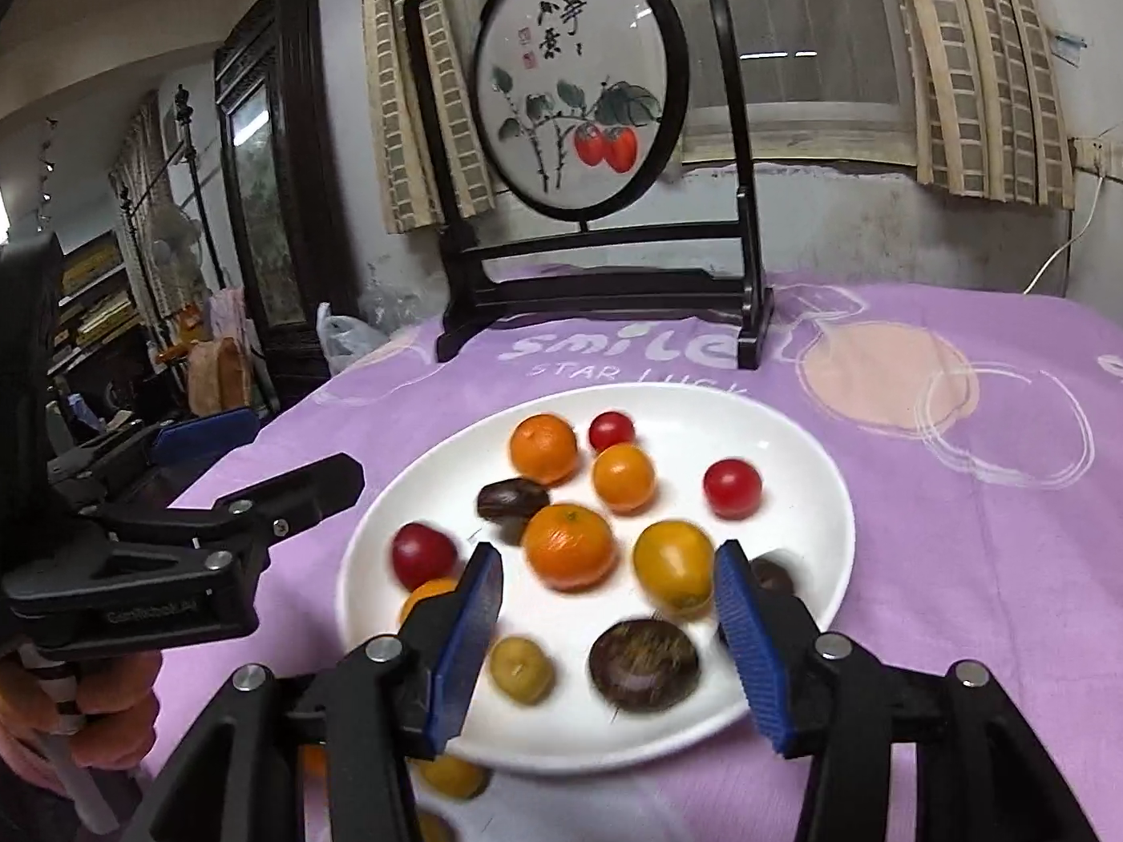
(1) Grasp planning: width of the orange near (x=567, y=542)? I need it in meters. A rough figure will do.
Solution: Approximately 0.04 meters
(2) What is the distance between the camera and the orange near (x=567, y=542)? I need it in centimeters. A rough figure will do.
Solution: Approximately 22 centimeters
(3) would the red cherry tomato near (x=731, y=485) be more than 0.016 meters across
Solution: Yep
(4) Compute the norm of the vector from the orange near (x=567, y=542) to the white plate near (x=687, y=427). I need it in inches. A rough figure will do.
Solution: Approximately 5 inches
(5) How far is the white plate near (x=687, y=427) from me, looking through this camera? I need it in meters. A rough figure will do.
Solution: Approximately 0.31 meters
